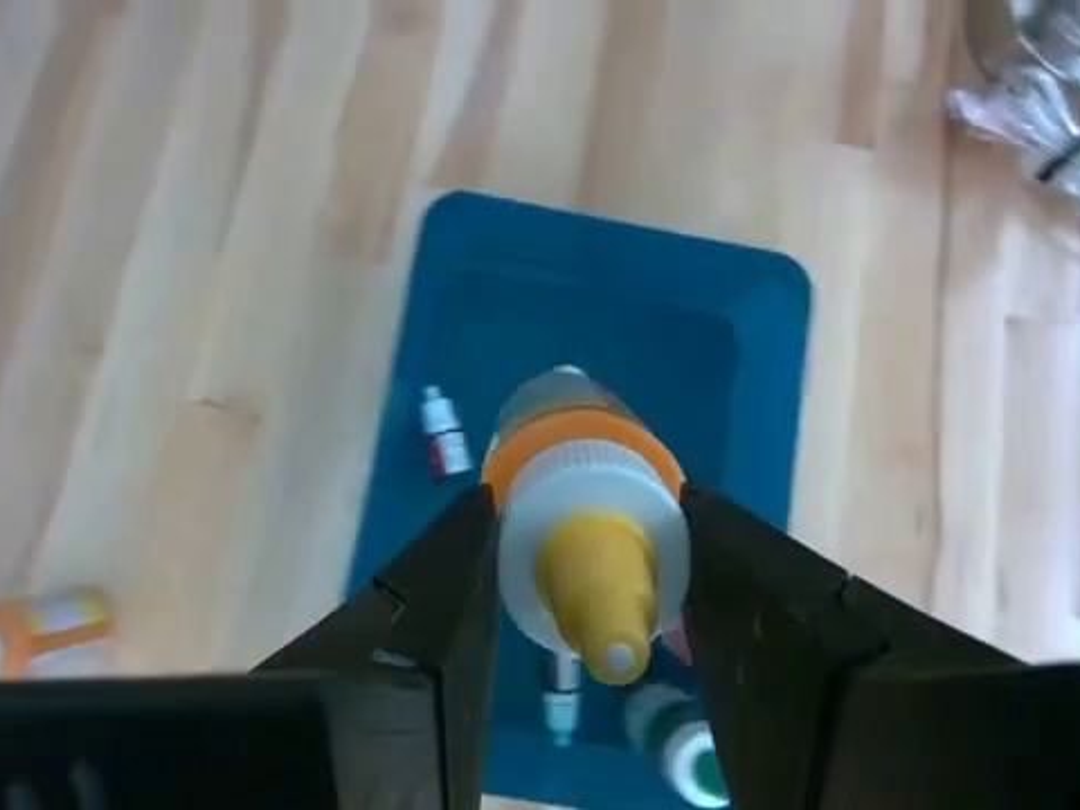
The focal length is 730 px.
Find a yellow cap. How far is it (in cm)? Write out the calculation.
Pixel: (597, 554)
Opposite edges: (597, 511), (597, 678)
Size in pixels = 678 − 511 = 167 px
Actual size ≈ 2.1 cm
Depth = focal length × actual size / size in pixels = 730 × 2.1 / 167 = 9.2 cm
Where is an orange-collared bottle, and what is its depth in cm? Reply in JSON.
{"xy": [7, 640], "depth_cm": 27.7}
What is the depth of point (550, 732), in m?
0.357
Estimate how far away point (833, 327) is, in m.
0.410
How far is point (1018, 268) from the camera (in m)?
0.425
